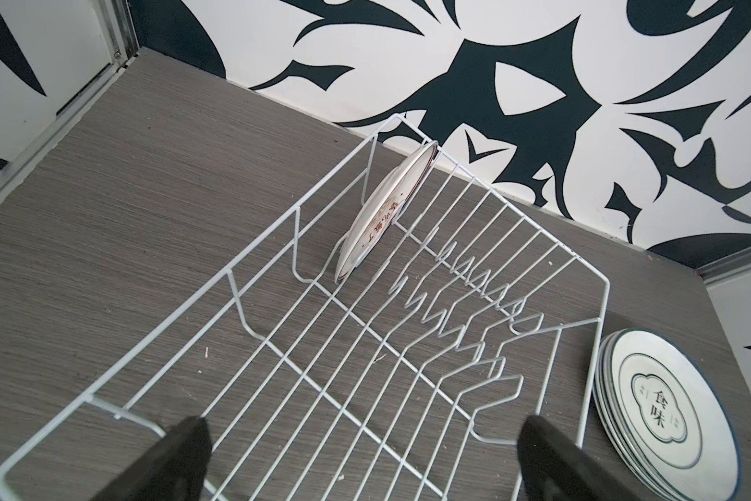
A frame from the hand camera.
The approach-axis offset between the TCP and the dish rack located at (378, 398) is 186 mm.
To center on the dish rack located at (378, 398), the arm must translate right.
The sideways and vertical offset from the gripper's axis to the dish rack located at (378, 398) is 24 mm to the right and 203 mm down.
